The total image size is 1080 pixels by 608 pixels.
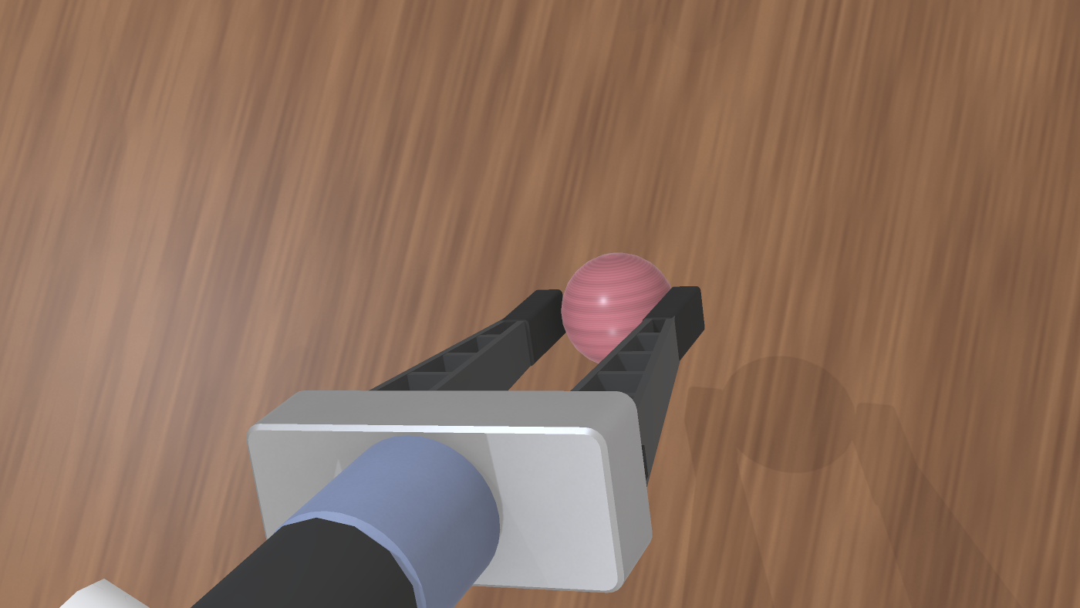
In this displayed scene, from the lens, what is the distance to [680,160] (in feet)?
2.13

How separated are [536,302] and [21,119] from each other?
263 millimetres

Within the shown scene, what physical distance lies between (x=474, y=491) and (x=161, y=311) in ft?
1.00

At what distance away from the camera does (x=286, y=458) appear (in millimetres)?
398

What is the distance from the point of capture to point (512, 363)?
0.49 m

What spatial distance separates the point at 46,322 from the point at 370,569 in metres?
0.35

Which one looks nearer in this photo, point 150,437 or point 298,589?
point 298,589

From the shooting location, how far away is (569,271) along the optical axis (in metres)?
0.64

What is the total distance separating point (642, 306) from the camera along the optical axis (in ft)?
1.66

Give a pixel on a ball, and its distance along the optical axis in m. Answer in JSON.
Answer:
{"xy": [609, 301], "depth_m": 0.504}

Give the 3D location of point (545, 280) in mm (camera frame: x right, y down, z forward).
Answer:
(2, -9, 640)

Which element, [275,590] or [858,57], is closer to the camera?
[275,590]

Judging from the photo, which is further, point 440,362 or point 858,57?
point 858,57

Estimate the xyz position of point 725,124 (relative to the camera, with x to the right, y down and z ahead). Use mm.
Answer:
(75, -73, 651)

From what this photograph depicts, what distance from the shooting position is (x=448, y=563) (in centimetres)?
35.2

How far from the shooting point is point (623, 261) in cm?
51.2

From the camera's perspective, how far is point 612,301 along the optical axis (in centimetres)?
50.4

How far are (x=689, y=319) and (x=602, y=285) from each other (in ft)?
0.10
